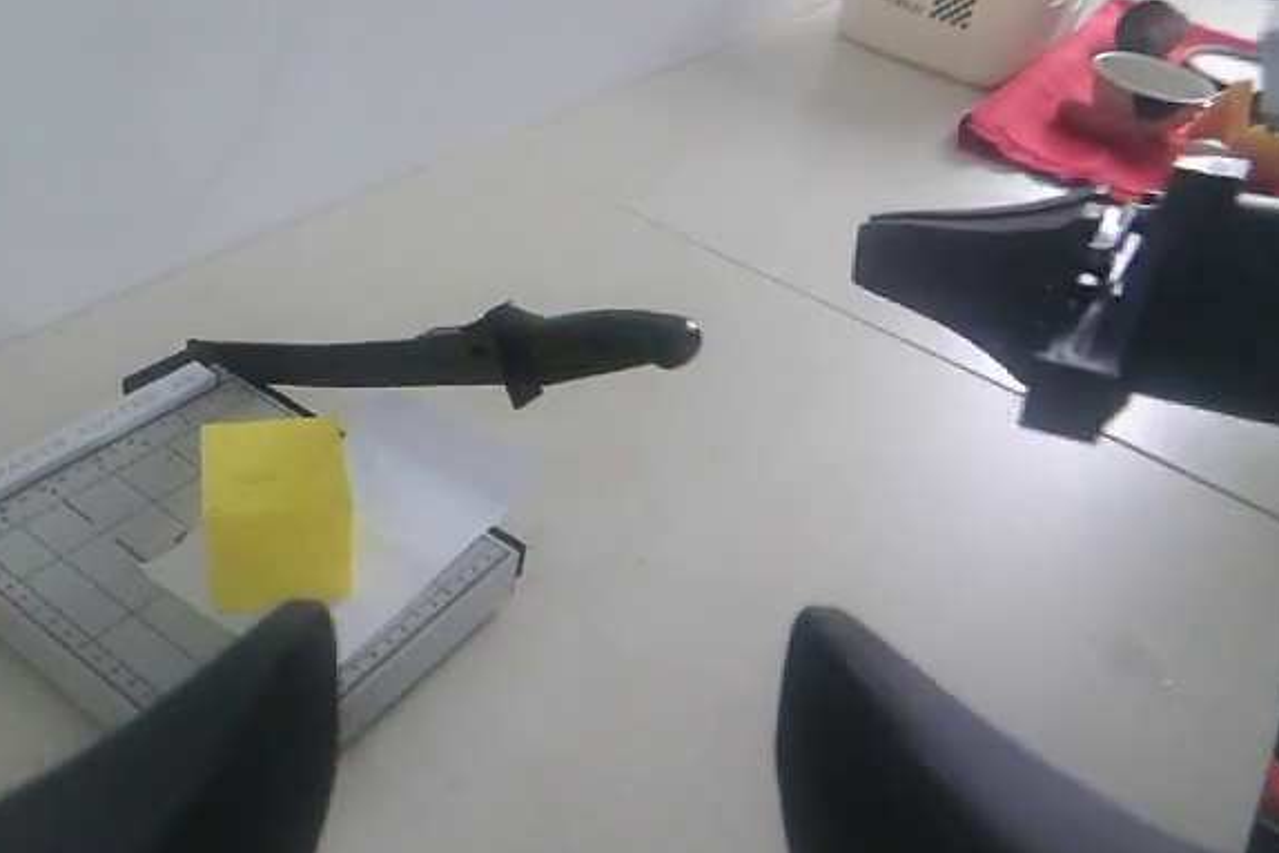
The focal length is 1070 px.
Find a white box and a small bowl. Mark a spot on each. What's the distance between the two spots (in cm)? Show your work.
White box: pixel (968, 3), depth ≈ 120.2 cm
Small bowl: pixel (1148, 90), depth ≈ 114.6 cm
Offset across the image ≈ 20.4 cm
Depth offset = 120.2 − 114.6 = 5.6 cm
Straight-line distance = √(offset across the image² + depth offset²) = √(20.4² + 5.6²) = 21.2 cm
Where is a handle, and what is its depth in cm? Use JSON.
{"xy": [613, 344], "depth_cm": 43.6}
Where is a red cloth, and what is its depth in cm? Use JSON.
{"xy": [1084, 148], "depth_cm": 110.8}
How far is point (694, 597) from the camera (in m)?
0.573
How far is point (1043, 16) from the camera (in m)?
1.188
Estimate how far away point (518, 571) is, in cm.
54.8
